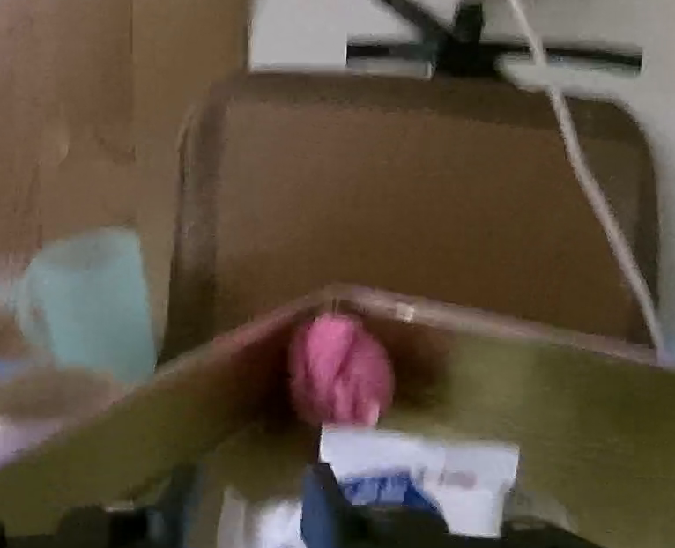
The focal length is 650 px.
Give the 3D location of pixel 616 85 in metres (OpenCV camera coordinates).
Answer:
(0.222, -0.150, 0.472)

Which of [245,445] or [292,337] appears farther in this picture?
[292,337]

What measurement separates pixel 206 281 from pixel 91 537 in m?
0.415

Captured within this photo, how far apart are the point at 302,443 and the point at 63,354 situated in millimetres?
204

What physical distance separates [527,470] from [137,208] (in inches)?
13.92

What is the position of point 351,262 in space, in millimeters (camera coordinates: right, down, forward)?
(10, -9, 473)

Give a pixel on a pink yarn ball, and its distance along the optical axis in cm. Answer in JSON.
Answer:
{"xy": [341, 373], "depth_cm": 35.4}

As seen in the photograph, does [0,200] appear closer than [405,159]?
No

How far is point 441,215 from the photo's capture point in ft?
1.523

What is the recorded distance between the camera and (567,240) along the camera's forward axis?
460 millimetres

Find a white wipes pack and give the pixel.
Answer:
(423, 472)

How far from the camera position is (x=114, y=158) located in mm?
500

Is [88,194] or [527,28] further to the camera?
[88,194]

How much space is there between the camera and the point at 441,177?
460 millimetres

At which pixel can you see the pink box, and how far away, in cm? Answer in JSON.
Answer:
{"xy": [577, 409], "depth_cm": 36.1}

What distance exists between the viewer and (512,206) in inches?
18.10

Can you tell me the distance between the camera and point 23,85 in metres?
0.485

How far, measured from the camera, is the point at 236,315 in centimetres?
48.8

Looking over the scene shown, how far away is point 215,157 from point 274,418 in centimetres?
20.4

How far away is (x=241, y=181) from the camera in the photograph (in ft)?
1.553
